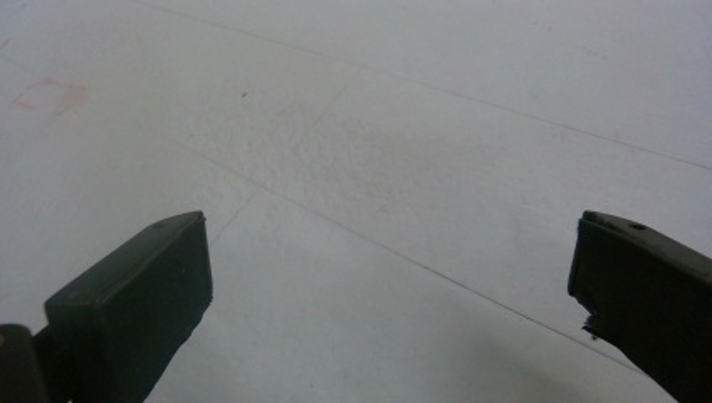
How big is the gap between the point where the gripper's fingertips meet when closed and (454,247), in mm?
46

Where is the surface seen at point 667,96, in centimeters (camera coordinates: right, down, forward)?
(15.0, -5.0, 17.5)

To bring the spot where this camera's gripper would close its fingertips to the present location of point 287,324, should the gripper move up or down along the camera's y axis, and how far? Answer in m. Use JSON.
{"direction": "down", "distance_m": 0.039}

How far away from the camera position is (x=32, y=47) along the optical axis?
0.261 m

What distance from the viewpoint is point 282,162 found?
0.583 ft

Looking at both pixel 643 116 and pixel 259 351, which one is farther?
pixel 643 116

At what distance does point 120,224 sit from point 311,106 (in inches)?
4.30

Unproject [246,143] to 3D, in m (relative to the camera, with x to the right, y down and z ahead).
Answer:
(-0.056, -0.030, 0.187)

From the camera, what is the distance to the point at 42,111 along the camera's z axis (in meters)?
0.221

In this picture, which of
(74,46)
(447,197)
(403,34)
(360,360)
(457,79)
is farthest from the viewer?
(74,46)

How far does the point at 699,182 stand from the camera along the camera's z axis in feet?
0.488

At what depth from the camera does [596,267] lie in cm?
8.3

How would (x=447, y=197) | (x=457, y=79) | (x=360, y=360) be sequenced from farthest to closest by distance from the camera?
1. (x=457, y=79)
2. (x=447, y=197)
3. (x=360, y=360)

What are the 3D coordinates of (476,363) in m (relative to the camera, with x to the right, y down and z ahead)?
(0.040, 0.055, 0.122)

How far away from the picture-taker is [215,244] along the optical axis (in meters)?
0.158

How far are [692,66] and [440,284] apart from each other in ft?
0.580

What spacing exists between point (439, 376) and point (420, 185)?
0.077 meters

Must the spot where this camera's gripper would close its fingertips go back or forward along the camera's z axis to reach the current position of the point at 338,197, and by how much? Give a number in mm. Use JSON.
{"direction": "forward", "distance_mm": 51}

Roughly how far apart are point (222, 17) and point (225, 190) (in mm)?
152

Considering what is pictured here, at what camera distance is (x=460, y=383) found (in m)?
0.119

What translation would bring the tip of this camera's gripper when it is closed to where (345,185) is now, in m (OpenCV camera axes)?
(-0.014, -0.014, 0.054)

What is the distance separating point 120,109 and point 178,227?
0.583 ft

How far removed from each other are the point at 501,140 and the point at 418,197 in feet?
0.165

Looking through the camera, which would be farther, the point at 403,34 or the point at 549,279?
the point at 403,34

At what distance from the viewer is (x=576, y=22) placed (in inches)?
8.31

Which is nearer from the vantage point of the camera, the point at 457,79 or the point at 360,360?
the point at 360,360

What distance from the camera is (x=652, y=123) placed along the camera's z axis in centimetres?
16.7
